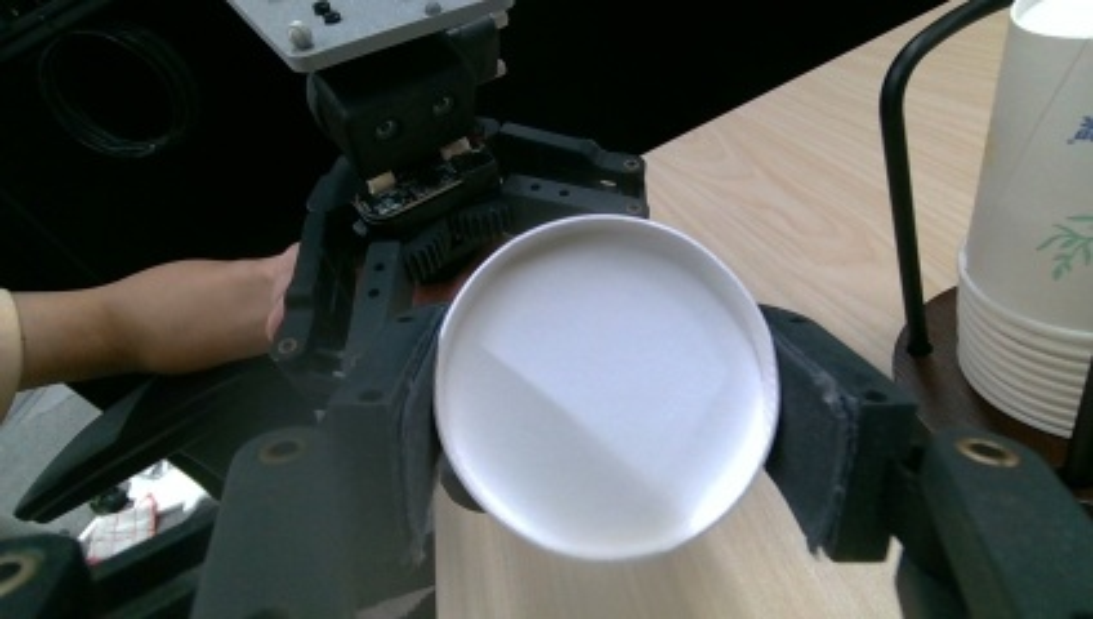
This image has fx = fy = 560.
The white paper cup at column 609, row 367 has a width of 5.1 centimetres.
